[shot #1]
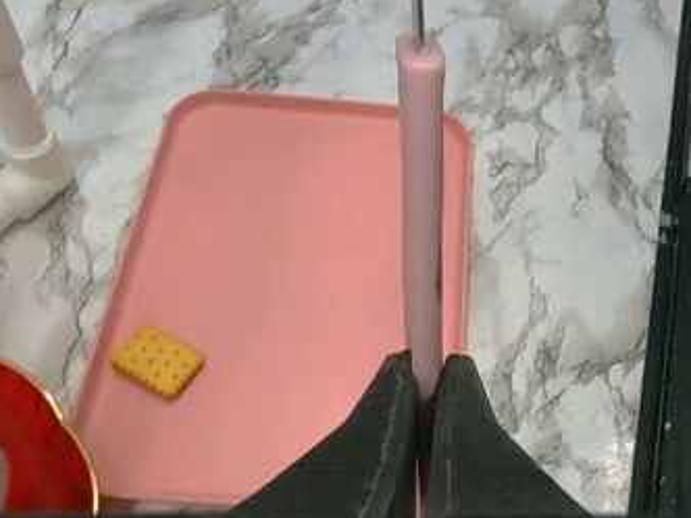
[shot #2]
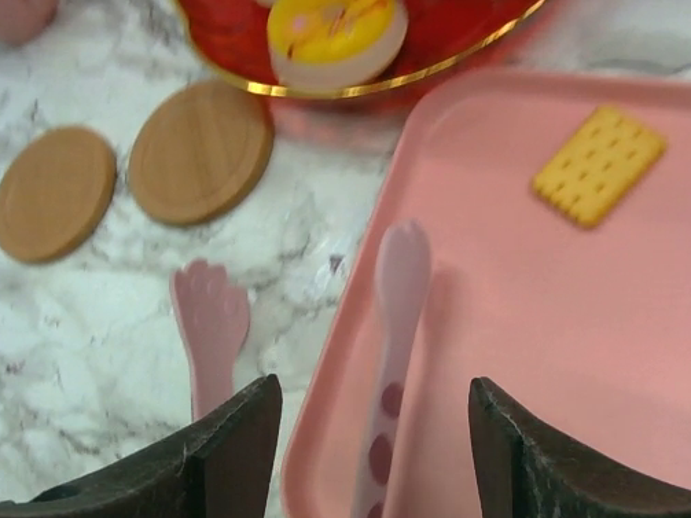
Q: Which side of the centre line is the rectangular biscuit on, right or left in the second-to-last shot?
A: Left.
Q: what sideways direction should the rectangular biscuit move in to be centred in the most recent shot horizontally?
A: Left.
